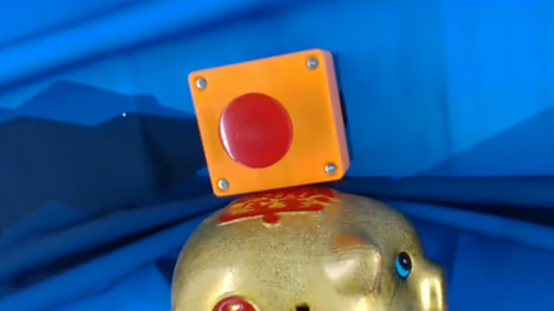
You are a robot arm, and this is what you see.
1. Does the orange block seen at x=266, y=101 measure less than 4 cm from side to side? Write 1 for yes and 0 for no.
0
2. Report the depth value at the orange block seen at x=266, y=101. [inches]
The camera is 12 in from the orange block seen at x=266, y=101.
